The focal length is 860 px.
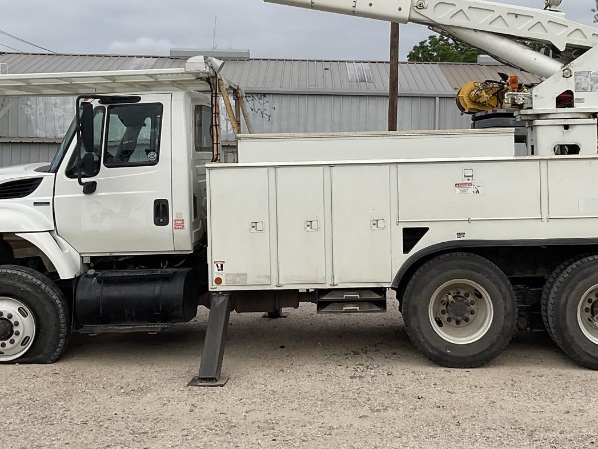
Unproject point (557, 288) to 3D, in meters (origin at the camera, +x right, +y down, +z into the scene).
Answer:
(2.29, 0.57, 7.50)

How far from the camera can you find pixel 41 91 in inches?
337

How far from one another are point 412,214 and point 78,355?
3625 mm

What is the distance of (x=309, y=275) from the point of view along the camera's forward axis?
7.80 m

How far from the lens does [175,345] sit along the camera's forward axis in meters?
9.19

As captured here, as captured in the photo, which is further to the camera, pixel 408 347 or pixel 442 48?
pixel 442 48

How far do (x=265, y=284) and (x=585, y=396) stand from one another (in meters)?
2.90

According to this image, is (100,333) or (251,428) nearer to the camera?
(251,428)

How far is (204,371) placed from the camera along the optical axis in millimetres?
7565

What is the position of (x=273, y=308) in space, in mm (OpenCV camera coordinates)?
(-233, 775, 8109)

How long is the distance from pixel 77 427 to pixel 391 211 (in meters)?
3.14

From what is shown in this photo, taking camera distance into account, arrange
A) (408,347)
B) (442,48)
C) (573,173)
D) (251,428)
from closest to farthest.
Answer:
(251,428) → (573,173) → (408,347) → (442,48)

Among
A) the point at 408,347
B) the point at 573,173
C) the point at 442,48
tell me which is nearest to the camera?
the point at 573,173

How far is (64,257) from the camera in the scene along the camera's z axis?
8.17m

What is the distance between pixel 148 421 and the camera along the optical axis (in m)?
6.48

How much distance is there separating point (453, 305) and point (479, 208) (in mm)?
915

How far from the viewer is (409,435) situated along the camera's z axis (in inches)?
235

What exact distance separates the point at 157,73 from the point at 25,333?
8.83ft

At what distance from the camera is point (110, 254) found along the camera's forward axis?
326 inches

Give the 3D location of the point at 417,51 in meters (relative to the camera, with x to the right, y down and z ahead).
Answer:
(7.27, -10.65, 51.69)

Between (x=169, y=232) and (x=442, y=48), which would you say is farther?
(x=442, y=48)

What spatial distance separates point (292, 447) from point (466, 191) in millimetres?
2901

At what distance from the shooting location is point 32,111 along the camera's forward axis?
80.8 ft
